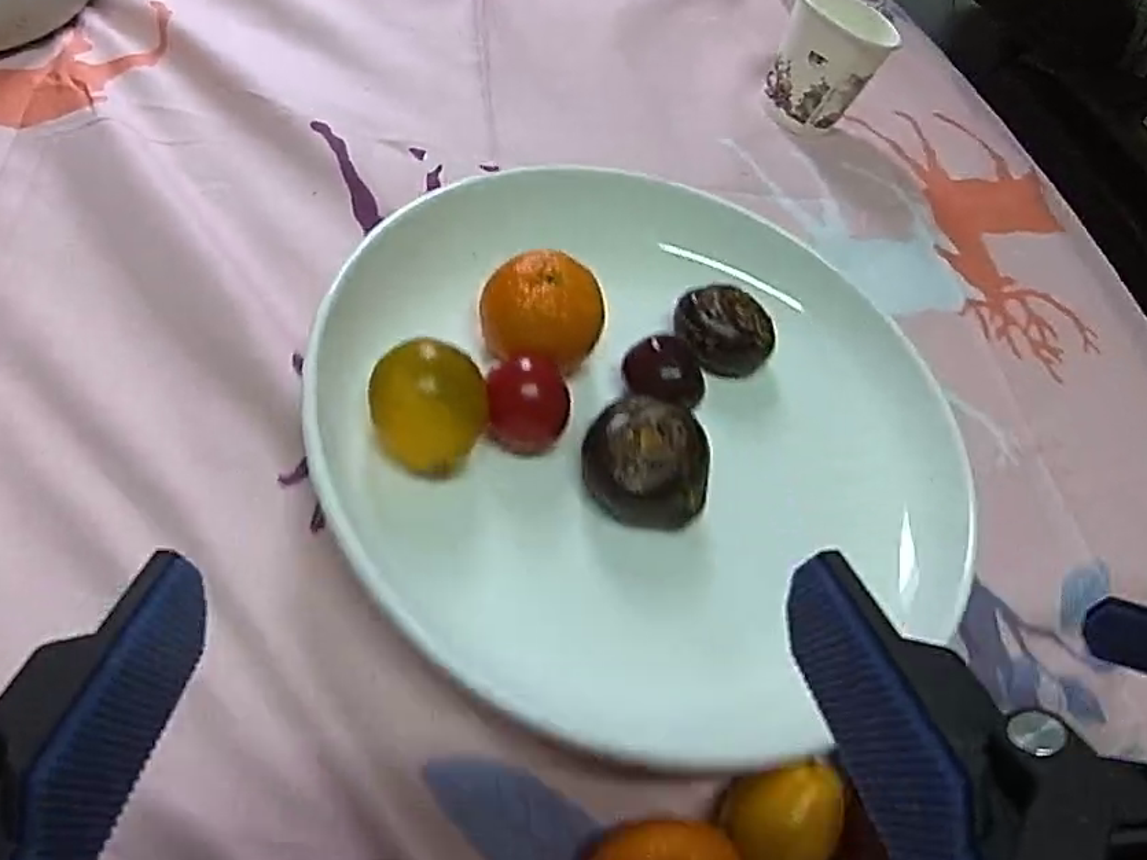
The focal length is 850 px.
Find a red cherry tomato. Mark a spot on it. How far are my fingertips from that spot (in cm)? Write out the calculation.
Where the fingertips would meet: pixel (491, 549), depth ~ 13.1 cm
Red cherry tomato: pixel (528, 396), depth ~ 28.1 cm
Forward = object depth - fingertip depth = 28.1 - 13.1 = 15.0 cm
Right of the fingertips ~ 1.2 cm
Down from the fingertips ~ -1.2 cm
Distance = sqrt(forward**2 + right**2 + down**2) = sqrt(15.0**2 + 1.2**2 + (-1.2)**2) = 15.1 cm
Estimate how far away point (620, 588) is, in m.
0.27
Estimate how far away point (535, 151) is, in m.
0.43
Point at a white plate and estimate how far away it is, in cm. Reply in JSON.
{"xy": [633, 645], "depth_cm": 25.4}
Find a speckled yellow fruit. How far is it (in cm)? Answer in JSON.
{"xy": [786, 818], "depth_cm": 19.7}
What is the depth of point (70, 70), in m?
0.39
